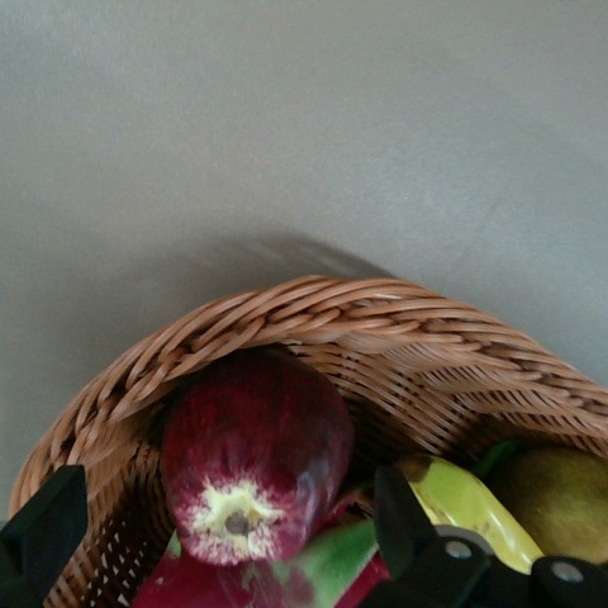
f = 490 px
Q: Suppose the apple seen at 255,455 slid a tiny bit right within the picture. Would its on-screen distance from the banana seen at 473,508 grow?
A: no
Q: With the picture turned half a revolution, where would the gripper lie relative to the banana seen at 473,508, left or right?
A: right
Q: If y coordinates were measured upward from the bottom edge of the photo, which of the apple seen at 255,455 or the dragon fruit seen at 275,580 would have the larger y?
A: the apple
